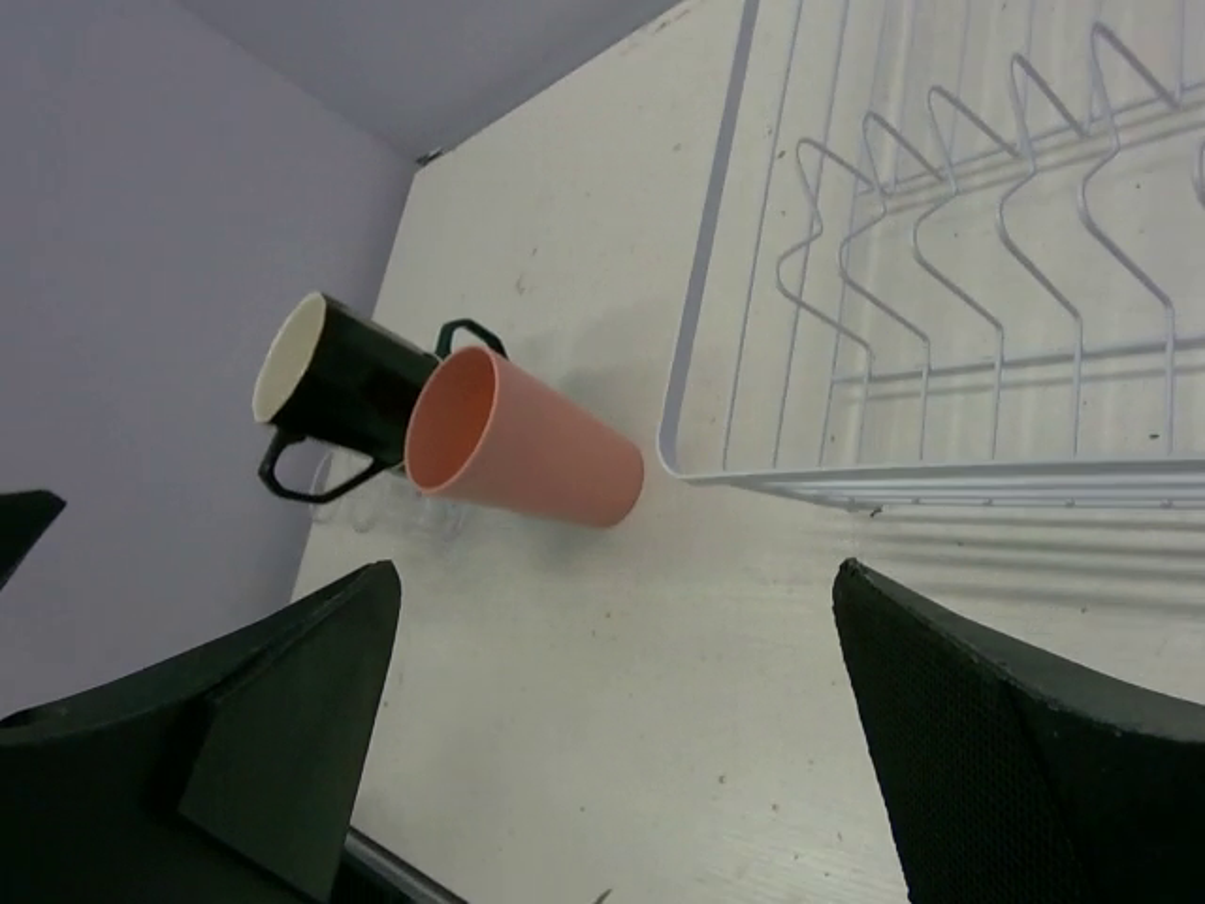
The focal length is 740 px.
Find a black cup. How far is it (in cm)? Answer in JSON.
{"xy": [341, 381], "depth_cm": 42.0}
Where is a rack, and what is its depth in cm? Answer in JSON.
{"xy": [955, 319], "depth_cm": 35.4}
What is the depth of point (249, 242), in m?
0.820
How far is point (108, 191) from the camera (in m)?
0.726
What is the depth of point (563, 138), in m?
0.684
